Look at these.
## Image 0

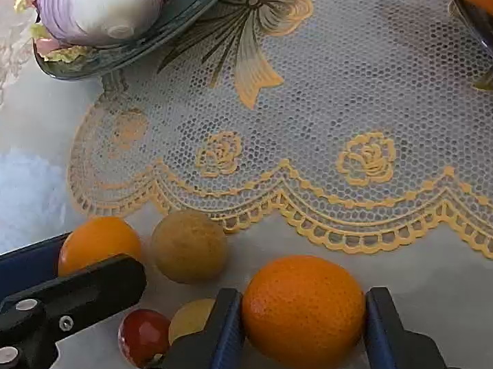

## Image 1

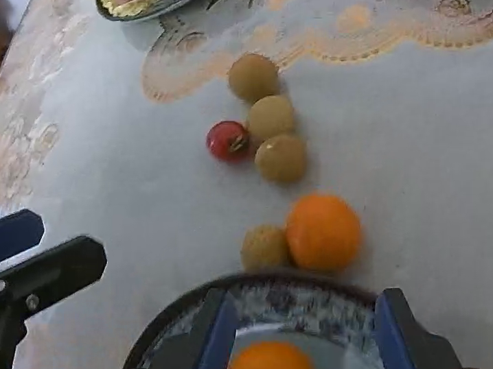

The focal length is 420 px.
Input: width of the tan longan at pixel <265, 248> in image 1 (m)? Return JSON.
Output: {"value_m": 0.021}
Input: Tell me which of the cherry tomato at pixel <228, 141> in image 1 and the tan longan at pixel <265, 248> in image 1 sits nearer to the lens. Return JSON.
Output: {"value": "tan longan"}
